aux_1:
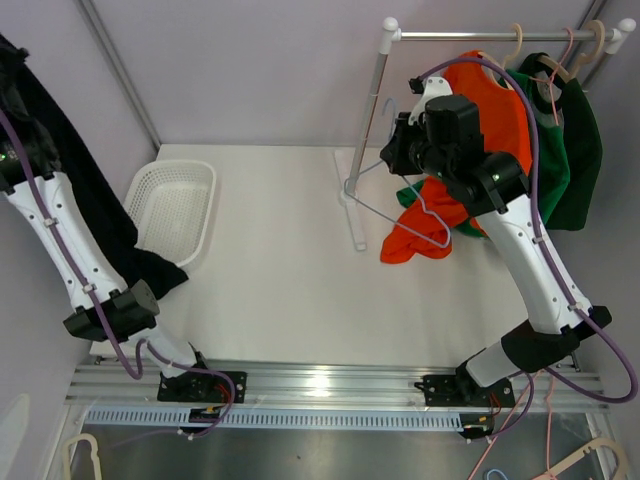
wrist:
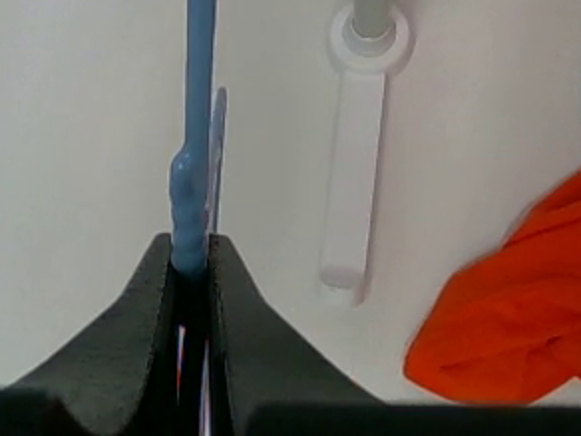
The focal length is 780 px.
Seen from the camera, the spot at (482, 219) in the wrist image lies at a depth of 0.534 metres.
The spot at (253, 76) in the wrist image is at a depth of 0.577 metres.
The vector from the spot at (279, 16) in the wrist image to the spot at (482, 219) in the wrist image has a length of 0.209 metres.
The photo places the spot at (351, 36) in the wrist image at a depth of 0.534 metres.
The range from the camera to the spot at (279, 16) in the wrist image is 0.582 metres.
